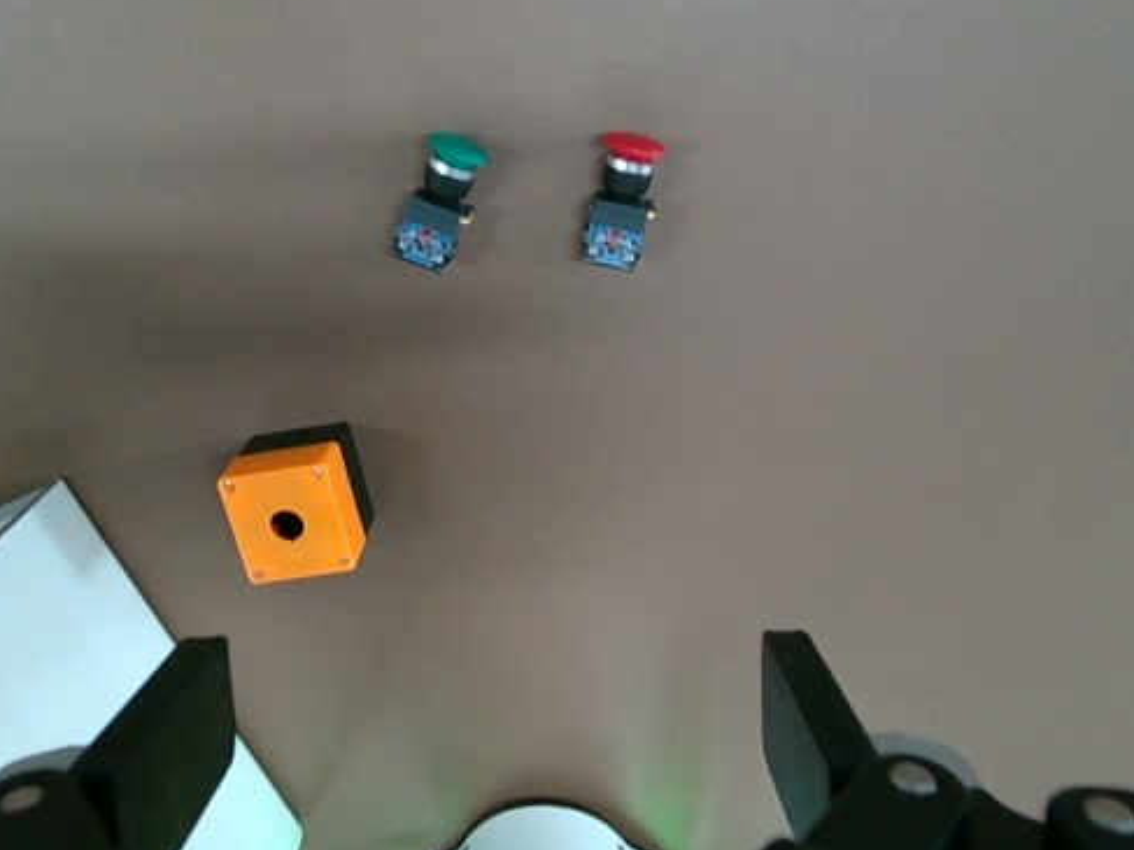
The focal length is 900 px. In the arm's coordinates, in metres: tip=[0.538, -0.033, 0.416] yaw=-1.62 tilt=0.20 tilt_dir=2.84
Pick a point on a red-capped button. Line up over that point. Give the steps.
Red-capped button: pixel (632, 147)
Where the gripper would land: (566, 211)
Gap right in the image ≈ 0.040 m
Gap up in the image ≈ 0.042 m
Image right, in the arm's axes = (cos(yaw), sin(yaw)) = (cos(-1.62), sin(-1.62)) = (-0.049, -0.999)
Image up, in the arm's axes = (-sin(yaw), cos(yaw)) = (0.999, -0.049)
Move = gap right * image right + gap up * image up = 0.040 * (-0.049, -0.999) + 0.042 * (0.999, -0.049) = (0.040, -0.042) m
New position = tip + move = (0.538, -0.033) + (0.040, -0.042) = (0.578, -0.075) m
Length of the move = sqrt(0.040^2 + (-0.042)^2) = 0.058 m
Lined up before the move (within 0.02 m)? 0.058 >= 0.02, so no
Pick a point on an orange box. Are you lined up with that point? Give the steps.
Orange box: pixel (296, 497)
Where the gripper would land: (566, 211)
Gap right in the image ≈ -0.169 m
Gap up in the image ≈ -0.171 m
Image right, in the arm's axes = (cos(yaw), sin(yaw)) = (cos(-1.62), sin(-1.62)) = (-0.049, -0.999)
Image up, in the arm's axes = (-sin(yaw), cos(yaw)) = (0.999, -0.049)
Move = gap right * image right + gap up * image up = -0.169 * (-0.049, -0.999) + (-0.171) * (0.999, -0.049) = (-0.163, 0.177) m
New position = tip + move = (0.538, -0.033) + (-0.163, 0.177) = (0.375, 0.144) m
Length of the move = sqrt((-0.163)^2 + 0.177^2) = 0.241 m
Lined up (within 0.02 m)? 0.241 >= 0.02, so no
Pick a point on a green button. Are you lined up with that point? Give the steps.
Green button: pixel (455, 152)
Where the gripper would land: (566, 211)
Gap right in the image ≈ -0.065 m
Gap up in the image ≈ 0.040 m
Image right, in the arm's axes = (cos(yaw), sin(yaw)) = (cos(-1.62), sin(-1.62)) = (-0.049, -0.999)
Image up, in the arm's axes = (-sin(yaw), cos(yaw)) = (0.999, -0.049)
Move = gap right * image right + gap up * image up = -0.065 * (-0.049, -0.999) + 0.040 * (0.999, -0.049) = (0.043, 0.063) m
New position = tip + move = (0.538, -0.033) + (0.043, 0.063) = (0.581, 0.030) m
Length of the move = sqrt(0.043^2 + 0.063^2) = 0.076 m
Lined up (within 0.02 m)? 0.076 >= 0.02, so no
